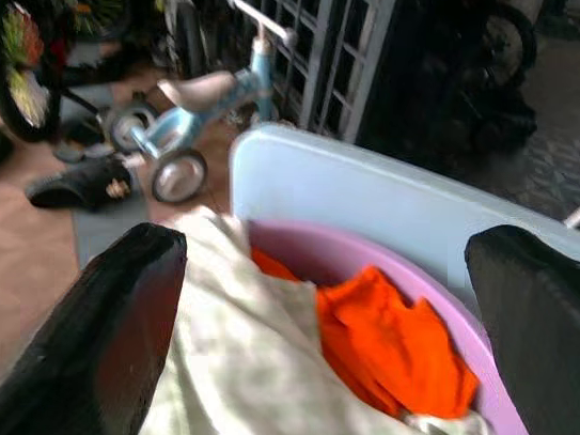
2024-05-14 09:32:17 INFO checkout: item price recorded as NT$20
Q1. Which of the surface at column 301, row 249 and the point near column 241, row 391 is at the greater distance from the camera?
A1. the surface at column 301, row 249

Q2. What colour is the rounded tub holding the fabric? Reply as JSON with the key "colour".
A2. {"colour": "pink-purple"}

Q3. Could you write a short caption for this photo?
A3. A gripper reaches over a tub of laundry, with a child's ride-on toy on the tiled floor behind it.

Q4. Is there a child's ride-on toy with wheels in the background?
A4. Yes, there is.

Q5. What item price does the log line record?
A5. The log line records an item price of NT$20.

